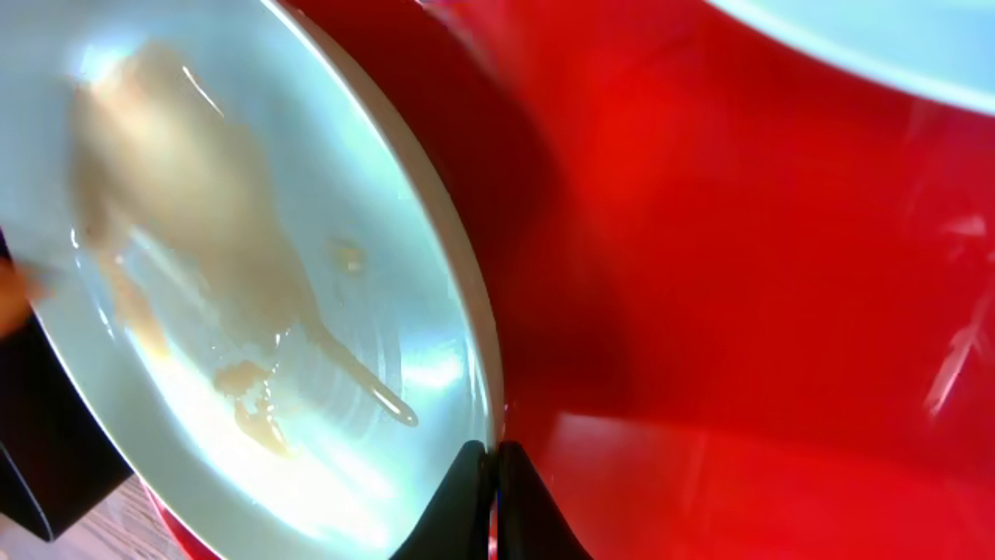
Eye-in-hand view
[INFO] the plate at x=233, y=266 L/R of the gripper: Left.
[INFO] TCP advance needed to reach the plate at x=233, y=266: 0.051 metres.
